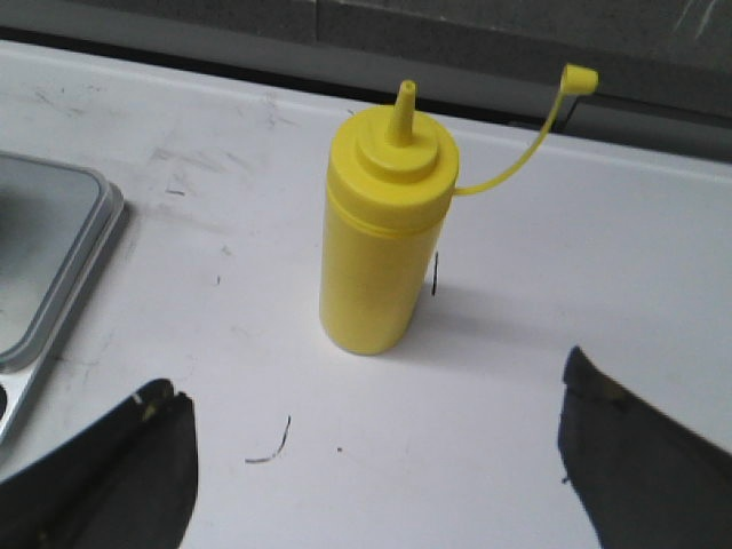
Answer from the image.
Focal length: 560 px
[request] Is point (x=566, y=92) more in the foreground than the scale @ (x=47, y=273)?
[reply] yes
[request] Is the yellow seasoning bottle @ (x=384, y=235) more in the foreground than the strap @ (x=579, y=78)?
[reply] no
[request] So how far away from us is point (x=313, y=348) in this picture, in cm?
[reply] 37.9 cm
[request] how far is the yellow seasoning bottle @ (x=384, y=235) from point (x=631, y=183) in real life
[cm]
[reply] 32.5 cm
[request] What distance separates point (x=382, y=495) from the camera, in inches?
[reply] 13.1 in
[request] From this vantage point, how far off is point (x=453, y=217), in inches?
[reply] 17.7 in
